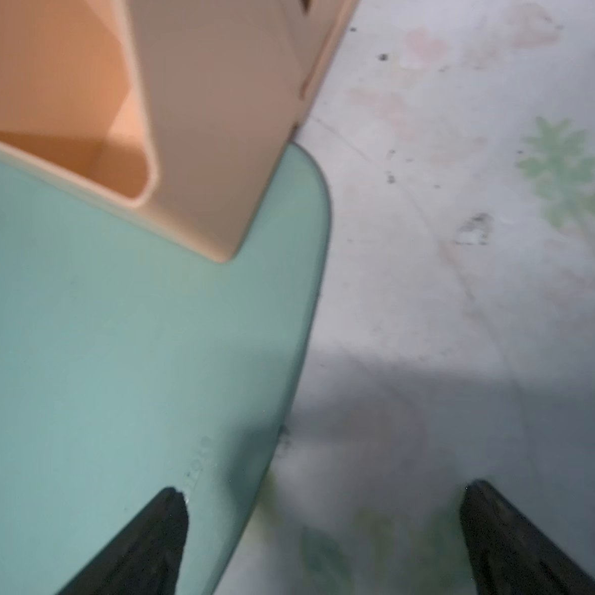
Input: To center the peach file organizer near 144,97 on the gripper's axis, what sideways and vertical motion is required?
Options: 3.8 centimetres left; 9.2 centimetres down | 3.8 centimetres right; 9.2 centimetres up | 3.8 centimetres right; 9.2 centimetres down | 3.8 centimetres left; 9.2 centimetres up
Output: 3.8 centimetres left; 9.2 centimetres up
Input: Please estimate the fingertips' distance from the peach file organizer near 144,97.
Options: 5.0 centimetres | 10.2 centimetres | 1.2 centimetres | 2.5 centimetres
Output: 10.2 centimetres
